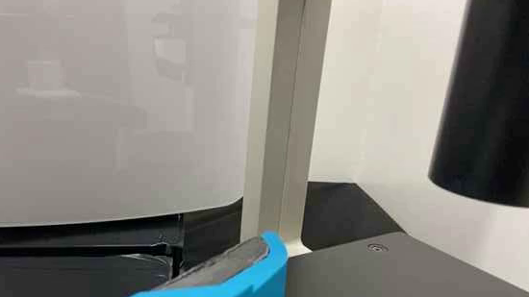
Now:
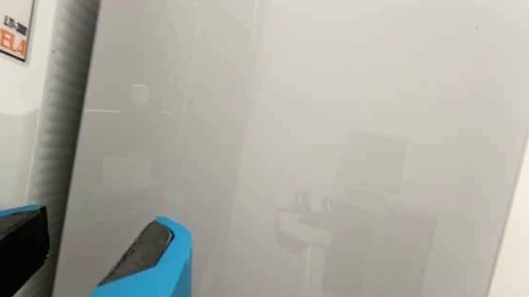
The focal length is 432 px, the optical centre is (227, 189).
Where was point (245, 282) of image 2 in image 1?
[45, 8]
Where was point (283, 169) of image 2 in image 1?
out of view
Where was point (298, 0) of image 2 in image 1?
out of view
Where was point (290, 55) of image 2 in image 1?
out of view
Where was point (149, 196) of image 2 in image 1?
out of view
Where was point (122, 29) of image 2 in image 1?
out of view
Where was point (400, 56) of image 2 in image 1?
out of view
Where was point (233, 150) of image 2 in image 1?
out of view
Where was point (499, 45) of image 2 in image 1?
out of view
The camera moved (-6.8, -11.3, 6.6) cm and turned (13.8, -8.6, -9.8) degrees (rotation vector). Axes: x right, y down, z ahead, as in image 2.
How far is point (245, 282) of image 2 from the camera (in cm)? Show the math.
Same point in image 1: (45, 8)
Lens distortion: small
With the camera's turn undone = (45, 8) rotated by (-13.8, 8.6, 9.8) degrees = (148, 106)
Parallax in y = 106 - 282 = -176 px
Pixels from centre = 106 - 189 = -83 px
Depth = (focal length * move down - pixels from centre * move ahead) / parallax = (432 * (-11.3) - (-83) * 6.6) / (-176) = (-4881.6 - (-547.8)) / (-176) = -4333.8 / (-176) = 24.6 cm
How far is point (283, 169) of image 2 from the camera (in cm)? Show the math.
Same point in image 1: out of view, so can't triangulate
Depth: about 24.1 cm
